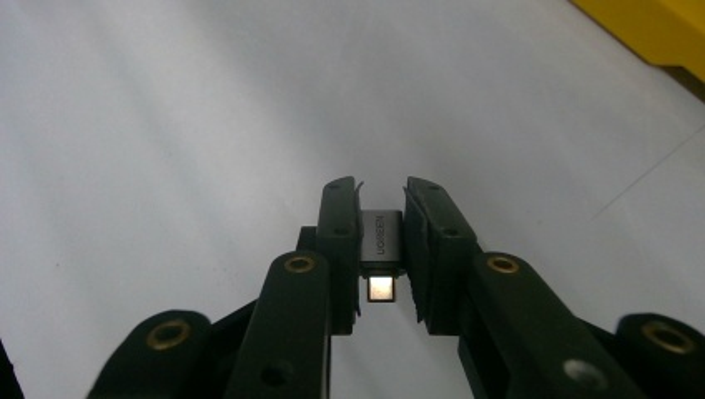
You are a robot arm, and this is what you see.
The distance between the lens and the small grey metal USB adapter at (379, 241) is 9.1 centimetres.
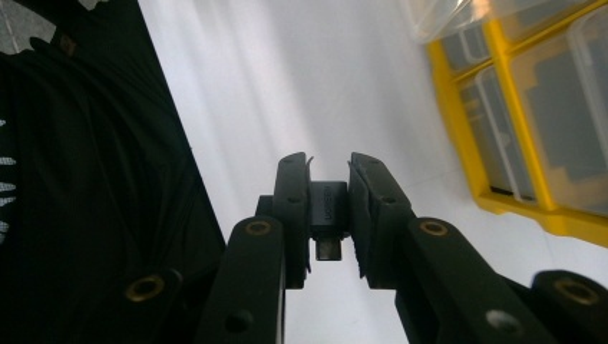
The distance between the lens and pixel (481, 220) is 34.9 centimetres.
